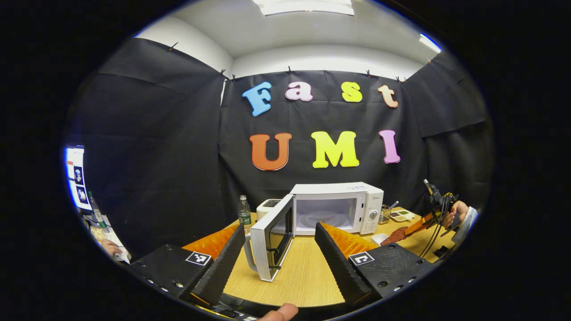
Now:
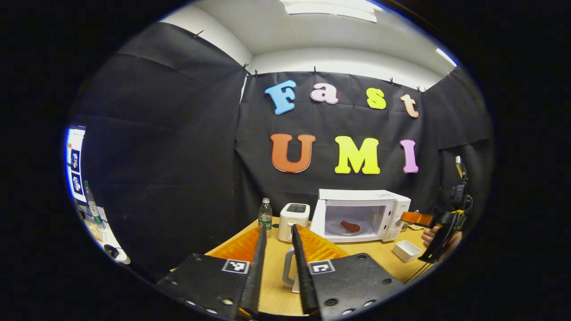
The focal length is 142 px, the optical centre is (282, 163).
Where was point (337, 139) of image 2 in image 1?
[313, 135]
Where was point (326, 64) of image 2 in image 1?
[302, 62]
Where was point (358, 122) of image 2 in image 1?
[334, 116]
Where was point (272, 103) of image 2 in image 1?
[249, 106]
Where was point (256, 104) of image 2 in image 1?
[235, 108]
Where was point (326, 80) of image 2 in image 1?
[300, 78]
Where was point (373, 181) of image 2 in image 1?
[352, 173]
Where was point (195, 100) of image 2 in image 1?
[176, 110]
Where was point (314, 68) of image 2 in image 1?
[288, 68]
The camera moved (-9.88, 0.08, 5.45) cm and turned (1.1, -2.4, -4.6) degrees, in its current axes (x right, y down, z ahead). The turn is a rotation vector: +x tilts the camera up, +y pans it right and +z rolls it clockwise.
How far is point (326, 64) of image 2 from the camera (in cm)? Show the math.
Same point in image 1: (302, 62)
Lens distortion: too large to triangulate
Depth by eye ≈ 96.0 cm
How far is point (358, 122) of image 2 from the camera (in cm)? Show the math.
Same point in image 1: (334, 116)
Lens distortion: too large to triangulate
Depth by eye ≈ 88.4 cm
